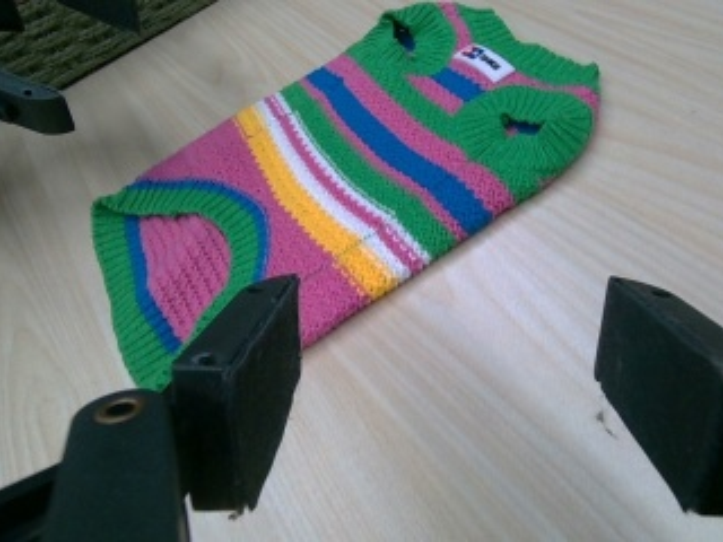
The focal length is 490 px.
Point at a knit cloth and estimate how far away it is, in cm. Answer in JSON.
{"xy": [371, 163], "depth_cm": 25.0}
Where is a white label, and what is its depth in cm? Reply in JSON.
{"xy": [477, 55], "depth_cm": 26.9}
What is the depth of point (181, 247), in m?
0.243
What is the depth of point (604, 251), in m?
0.204
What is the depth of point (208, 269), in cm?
23.8
